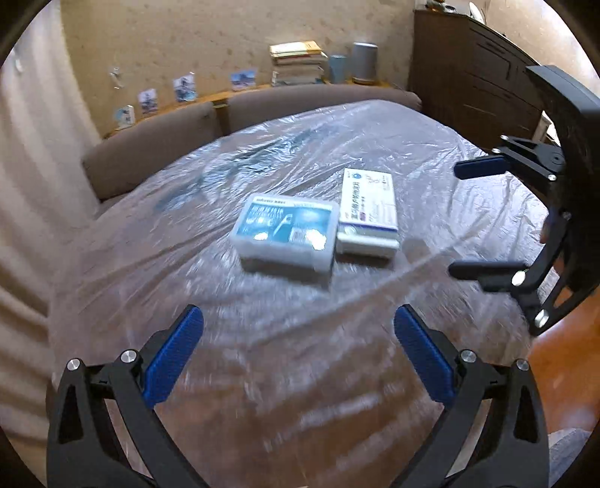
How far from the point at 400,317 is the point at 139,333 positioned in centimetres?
19.2

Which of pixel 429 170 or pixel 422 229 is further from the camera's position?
pixel 429 170

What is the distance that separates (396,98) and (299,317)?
109.4 cm

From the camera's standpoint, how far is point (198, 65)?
84.7 cm

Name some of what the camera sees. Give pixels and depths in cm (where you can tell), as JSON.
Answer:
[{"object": "clear plastic case", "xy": [285, 232]}, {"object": "white carton", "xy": [369, 210], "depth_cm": 18.8}, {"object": "plastic-covered counter", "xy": [431, 180], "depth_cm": 23.1}]

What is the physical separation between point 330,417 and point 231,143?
0.332m

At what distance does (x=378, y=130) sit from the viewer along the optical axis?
30.1cm

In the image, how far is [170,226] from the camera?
21.4 cm

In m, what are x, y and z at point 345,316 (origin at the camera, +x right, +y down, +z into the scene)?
(0.034, 0.049, 0.154)

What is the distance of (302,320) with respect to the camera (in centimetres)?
15.4

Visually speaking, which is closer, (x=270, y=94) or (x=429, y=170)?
(x=429, y=170)

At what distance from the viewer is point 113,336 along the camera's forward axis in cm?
14.6

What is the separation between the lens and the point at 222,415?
0.380 ft

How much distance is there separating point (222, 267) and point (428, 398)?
0.187 meters

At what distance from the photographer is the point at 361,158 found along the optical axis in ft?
0.841

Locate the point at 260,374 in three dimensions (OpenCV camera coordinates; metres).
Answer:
(-0.025, 0.085, 0.133)

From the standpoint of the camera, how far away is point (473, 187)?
0.731 ft

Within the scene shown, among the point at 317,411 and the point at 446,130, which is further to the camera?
the point at 446,130
